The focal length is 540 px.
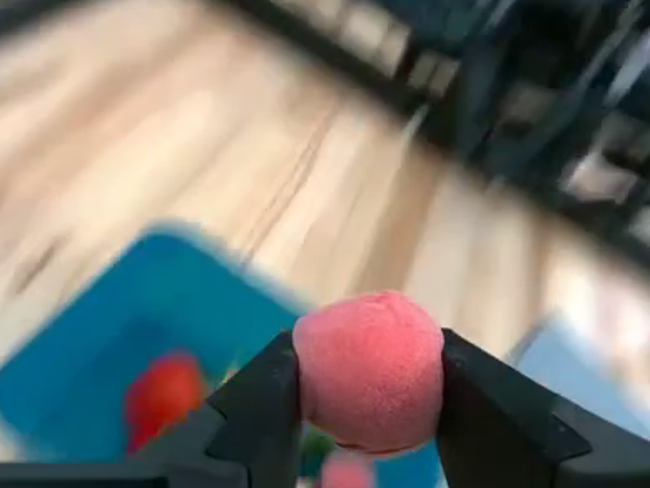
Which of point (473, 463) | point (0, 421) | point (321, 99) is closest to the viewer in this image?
point (473, 463)

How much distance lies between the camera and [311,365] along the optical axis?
93mm

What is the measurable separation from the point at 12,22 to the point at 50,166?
142 mm

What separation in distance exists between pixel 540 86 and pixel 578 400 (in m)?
0.244

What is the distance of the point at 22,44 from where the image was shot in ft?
1.334

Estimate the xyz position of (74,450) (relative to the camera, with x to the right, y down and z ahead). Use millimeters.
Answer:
(-121, 100, 254)

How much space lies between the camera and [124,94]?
0.423 meters

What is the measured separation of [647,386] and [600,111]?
0.927 feet

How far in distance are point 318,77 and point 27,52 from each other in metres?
0.270

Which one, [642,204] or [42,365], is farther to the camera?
[642,204]

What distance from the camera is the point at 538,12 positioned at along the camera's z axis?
0.350 meters

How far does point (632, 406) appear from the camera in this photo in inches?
17.84

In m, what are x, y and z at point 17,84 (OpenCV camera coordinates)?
(-0.219, -0.113, 0.381)

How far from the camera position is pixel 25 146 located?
0.352 metres

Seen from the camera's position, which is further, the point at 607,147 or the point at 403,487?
the point at 607,147

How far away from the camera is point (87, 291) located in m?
0.235

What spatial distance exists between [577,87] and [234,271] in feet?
0.802

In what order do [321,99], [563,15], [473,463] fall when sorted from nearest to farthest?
[473,463] → [563,15] → [321,99]

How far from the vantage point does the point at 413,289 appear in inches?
16.94

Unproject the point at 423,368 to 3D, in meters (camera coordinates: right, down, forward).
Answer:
(0.017, 0.021, 0.092)

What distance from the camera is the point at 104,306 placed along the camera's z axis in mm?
261

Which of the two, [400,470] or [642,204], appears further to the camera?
[642,204]

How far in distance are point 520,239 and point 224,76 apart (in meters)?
0.325
